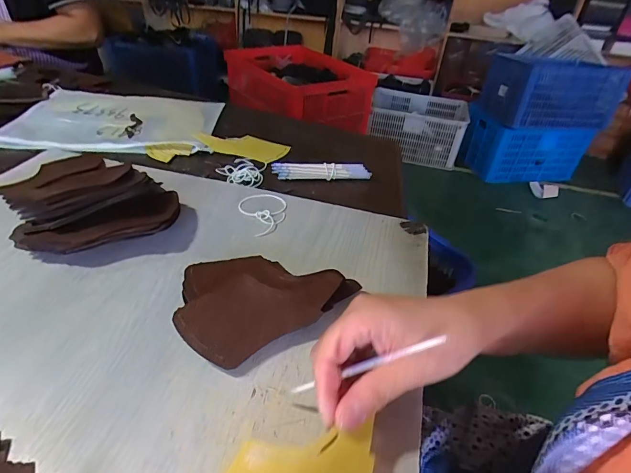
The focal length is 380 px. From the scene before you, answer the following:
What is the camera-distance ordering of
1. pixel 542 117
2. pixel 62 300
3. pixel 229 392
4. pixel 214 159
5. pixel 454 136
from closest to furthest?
pixel 229 392 < pixel 62 300 < pixel 214 159 < pixel 542 117 < pixel 454 136

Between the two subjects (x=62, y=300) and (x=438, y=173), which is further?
(x=438, y=173)

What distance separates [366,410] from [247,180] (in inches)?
15.24

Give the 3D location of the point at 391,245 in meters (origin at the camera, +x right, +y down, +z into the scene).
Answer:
(0.091, 0.011, 0.446)

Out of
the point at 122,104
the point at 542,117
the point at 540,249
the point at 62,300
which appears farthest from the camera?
the point at 542,117

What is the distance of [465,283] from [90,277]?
3.116 ft

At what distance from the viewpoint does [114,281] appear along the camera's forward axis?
36.5 centimetres

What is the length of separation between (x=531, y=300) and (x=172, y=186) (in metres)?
0.437

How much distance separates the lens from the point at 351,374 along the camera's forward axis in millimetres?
251

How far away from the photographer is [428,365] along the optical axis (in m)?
0.241

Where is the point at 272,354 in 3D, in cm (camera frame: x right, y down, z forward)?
(-3.6, 9.7, 31.0)

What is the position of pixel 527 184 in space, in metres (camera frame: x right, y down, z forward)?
(1.314, -0.325, 2.330)

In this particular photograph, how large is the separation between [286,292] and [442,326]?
5.52 inches

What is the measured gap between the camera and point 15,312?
0.332 metres

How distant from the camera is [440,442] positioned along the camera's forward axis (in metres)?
0.446

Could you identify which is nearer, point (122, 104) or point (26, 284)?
point (26, 284)

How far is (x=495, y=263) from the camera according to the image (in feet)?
5.972

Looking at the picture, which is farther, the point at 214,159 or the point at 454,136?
the point at 454,136

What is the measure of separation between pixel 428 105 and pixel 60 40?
2176 mm

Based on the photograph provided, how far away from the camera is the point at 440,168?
7.992 ft

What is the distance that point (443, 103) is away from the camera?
2.655m

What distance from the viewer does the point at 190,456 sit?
0.813 ft

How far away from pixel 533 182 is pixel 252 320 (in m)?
2.463
